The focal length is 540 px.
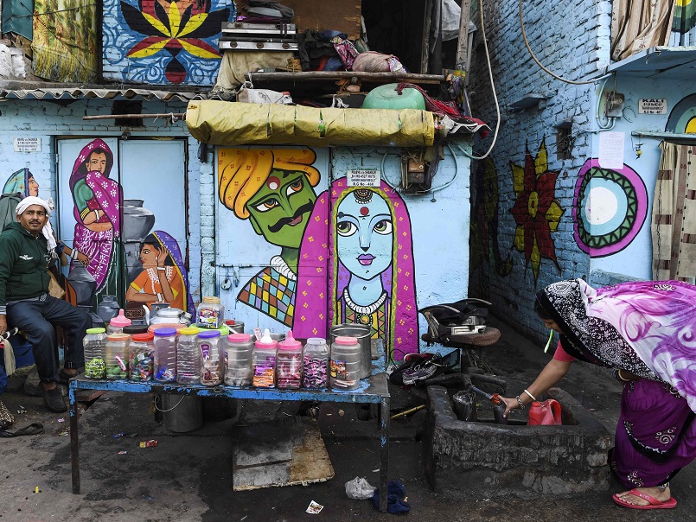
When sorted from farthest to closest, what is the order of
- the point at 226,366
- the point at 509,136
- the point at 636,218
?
the point at 509,136
the point at 636,218
the point at 226,366

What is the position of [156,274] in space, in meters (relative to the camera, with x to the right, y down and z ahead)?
(-2.51, 0.18, 6.99)

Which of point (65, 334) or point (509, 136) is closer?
point (65, 334)

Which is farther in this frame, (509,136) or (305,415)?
(509,136)

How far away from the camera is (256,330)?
3830 millimetres

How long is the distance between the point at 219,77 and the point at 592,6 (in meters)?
4.56

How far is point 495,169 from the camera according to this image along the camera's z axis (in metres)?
9.65

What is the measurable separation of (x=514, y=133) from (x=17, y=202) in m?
7.19

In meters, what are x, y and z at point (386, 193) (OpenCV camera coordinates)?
(0.44, -0.79, 6.25)

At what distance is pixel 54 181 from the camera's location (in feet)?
22.3

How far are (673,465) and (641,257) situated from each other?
12.0 ft

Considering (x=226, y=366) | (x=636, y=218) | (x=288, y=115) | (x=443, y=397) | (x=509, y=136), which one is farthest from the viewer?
(x=509, y=136)

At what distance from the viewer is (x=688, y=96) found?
260 inches

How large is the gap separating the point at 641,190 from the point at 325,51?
421 cm

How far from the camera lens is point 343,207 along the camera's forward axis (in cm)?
625

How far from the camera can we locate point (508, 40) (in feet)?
29.4

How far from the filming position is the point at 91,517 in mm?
3428

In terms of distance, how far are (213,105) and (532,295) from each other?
5286 millimetres

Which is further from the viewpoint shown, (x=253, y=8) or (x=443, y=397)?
(x=253, y=8)

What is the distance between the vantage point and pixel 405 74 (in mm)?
6354

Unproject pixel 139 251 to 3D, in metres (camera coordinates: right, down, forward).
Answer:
(-2.72, -0.12, 6.96)

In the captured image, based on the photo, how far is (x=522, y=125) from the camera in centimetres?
845

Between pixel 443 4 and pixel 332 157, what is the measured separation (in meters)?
2.60
